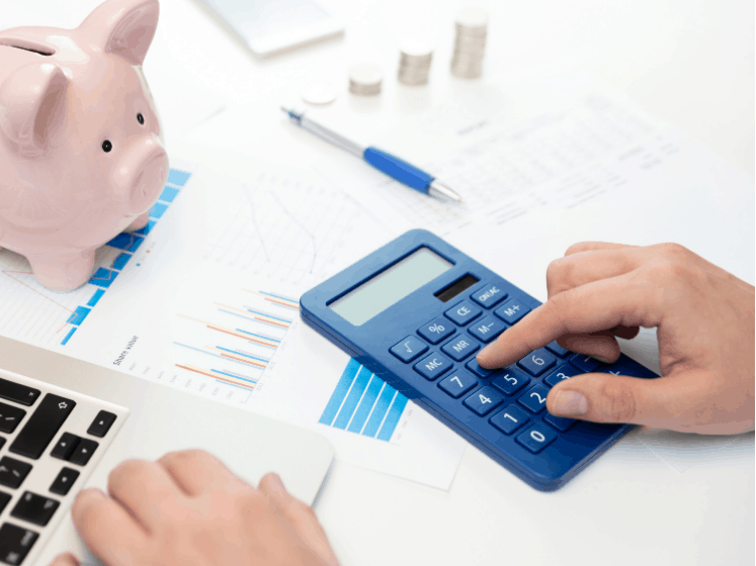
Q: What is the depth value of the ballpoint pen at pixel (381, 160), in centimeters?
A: 59.0cm
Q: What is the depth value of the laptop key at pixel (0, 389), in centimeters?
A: 44.0cm
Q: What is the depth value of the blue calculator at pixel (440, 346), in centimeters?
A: 48.0cm
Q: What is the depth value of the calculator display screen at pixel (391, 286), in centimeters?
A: 50.9cm
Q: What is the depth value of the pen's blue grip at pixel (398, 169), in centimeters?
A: 58.5cm
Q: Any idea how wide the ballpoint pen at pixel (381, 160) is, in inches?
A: 0.4in
